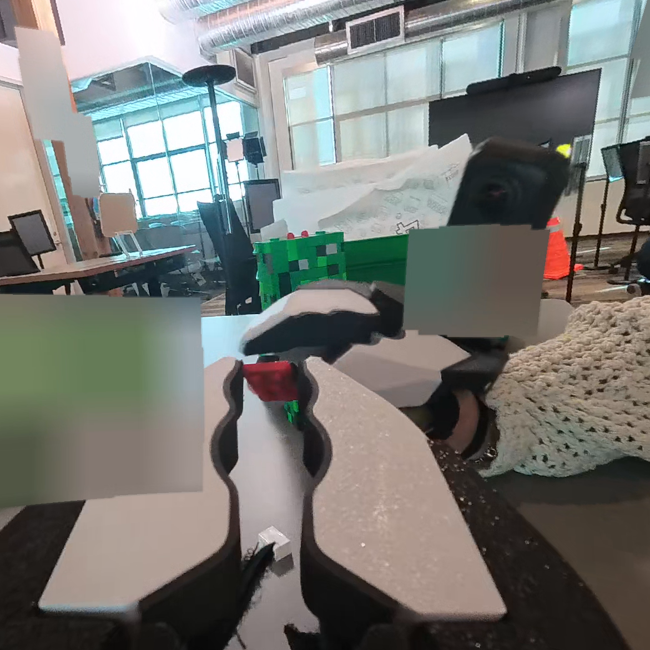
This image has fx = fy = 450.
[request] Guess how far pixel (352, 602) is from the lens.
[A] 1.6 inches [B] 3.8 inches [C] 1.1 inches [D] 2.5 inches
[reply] [D] 2.5 inches
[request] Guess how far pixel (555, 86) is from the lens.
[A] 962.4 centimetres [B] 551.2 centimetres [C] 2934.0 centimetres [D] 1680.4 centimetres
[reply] [B] 551.2 centimetres
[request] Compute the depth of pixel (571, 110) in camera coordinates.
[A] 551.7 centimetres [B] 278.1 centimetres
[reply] [A] 551.7 centimetres
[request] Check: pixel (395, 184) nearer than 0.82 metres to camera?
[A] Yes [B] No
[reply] [A] Yes
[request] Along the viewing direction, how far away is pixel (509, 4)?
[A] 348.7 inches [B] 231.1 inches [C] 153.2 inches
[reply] [B] 231.1 inches
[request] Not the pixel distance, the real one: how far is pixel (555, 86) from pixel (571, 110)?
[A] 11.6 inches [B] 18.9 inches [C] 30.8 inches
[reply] [A] 11.6 inches
